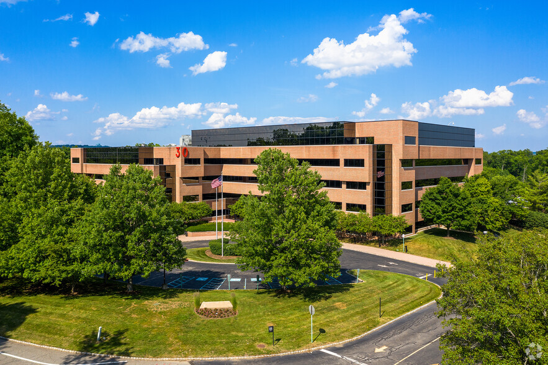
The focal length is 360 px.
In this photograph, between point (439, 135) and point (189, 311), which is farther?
point (439, 135)

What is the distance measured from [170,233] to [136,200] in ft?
14.3

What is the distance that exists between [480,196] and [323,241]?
4936cm

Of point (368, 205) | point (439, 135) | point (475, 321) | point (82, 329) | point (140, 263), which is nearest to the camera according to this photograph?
point (475, 321)

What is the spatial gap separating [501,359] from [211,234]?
191ft

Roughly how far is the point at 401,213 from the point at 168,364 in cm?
5130

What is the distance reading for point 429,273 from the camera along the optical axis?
4547 centimetres

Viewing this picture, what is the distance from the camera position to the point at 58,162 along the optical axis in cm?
3528

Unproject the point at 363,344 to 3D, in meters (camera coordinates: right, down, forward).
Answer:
(6.16, 11.18, 24.77)

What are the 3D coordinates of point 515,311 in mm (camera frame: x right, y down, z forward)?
(9909, 5311, 14750)

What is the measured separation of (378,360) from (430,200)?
49.3m

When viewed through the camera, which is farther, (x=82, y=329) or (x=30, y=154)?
(x=30, y=154)

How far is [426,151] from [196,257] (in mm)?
47223

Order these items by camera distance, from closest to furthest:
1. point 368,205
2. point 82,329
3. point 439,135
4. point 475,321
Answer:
point 475,321, point 82,329, point 368,205, point 439,135

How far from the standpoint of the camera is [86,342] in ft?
77.5

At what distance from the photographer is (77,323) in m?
26.0

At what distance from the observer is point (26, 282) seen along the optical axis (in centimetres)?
3584

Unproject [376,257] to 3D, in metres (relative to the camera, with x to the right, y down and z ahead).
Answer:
(15.11, 11.13, 53.03)

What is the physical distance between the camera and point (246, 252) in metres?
33.6

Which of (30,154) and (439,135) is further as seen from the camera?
(439,135)

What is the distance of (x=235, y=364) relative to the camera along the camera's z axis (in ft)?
71.6

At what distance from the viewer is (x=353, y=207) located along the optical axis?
6494cm

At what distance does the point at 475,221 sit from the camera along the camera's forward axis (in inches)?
2419
